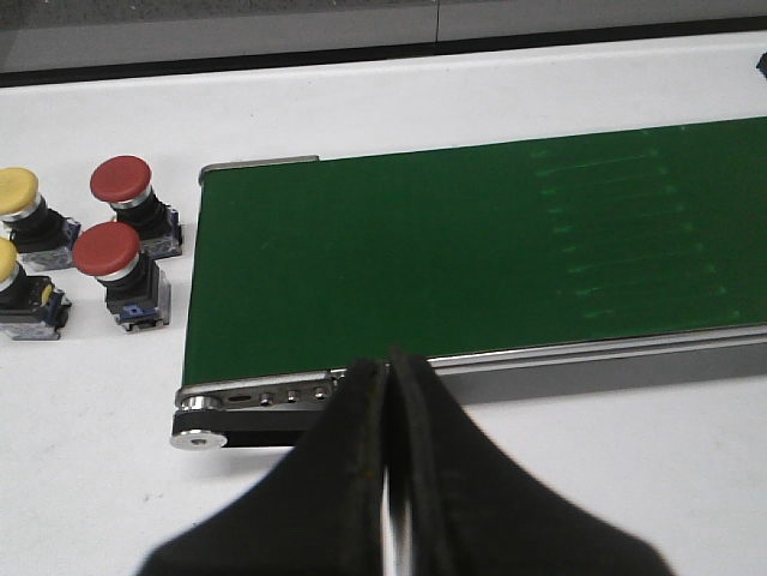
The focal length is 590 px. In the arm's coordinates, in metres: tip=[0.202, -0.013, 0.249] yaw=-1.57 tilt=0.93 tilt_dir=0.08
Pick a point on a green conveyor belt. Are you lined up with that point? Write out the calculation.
Green conveyor belt: at (618, 234)
Where the gripper would land, going straight down: (410, 570)
Error right in the image: about 0.125 m
Error up in the image: about 0.172 m
Image right, in the arm's axes = (cos(yaw), sin(yaw)) = (cos(-1.57), sin(-1.57)) = (0.001, -1.000)
Image up, in the arm's axes = (-sin(yaw), cos(yaw)) = (1.000, 0.001)
Move = error right * image right + error up * image up = 0.125 * (0.001, -1.000) + 0.172 * (1.000, 0.001) = (0.172, -0.125) m
Goal = tip + move = (0.202, -0.013) + (0.172, -0.125) = (0.374, -0.138) m
Length of the move = sqrt(0.172^2 + (-0.125)^2) = 0.213 m
Lined up (within 0.02 m)? 0.213 >= 0.02, so no
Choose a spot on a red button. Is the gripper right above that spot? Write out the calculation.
Red button: at (121, 179)
Where the gripper would land, going straight down: (410, 570)
Error right in the image: about -0.181 m
Error up in the image: about 0.211 m
Image right, in the arm's axes = (cos(yaw), sin(yaw)) = (cos(-1.57), sin(-1.57)) = (0.001, -1.000)
Image up, in the arm's axes = (-sin(yaw), cos(yaw)) = (1.000, 0.001)
Move = error right * image right + error up * image up = -0.181 * (0.001, -1.000) + 0.211 * (1.000, 0.001) = (0.211, 0.181) m
Goal = tip + move = (0.202, -0.013) + (0.211, 0.181) = (0.413, 0.168) m
Length of the move = sqrt(0.211^2 + 0.181^2) = 0.278 m
Lined up (within 0.02 m)? 0.278 >= 0.02, so no
